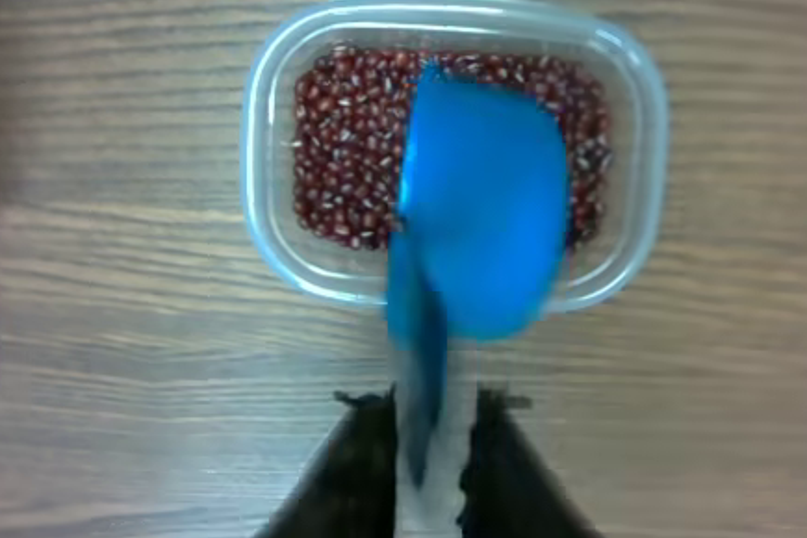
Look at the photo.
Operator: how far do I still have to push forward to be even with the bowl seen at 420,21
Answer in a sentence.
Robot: Along the gripper's pointing direction, the bowl seen at 420,21 lies ahead of the fingertips by 6.1 inches.
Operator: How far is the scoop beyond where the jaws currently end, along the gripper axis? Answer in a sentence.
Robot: In the gripper's forward direction, the gap from the tips to the scoop measures 5.4 inches.
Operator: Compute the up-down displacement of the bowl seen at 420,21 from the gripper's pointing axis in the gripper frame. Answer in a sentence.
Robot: According to the wrist camera, the bowl seen at 420,21 sits relative to the claw's center line at 1.6 inches up.
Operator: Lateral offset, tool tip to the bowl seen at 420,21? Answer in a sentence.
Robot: To be in line with the bowl seen at 420,21, the fingertips should slide 0.4 inches to the left.
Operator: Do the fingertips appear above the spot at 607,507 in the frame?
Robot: Yes.
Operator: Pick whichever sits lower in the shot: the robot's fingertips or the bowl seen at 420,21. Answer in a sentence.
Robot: In the shot, the robot's fingertips appear lower than the bowl seen at 420,21.
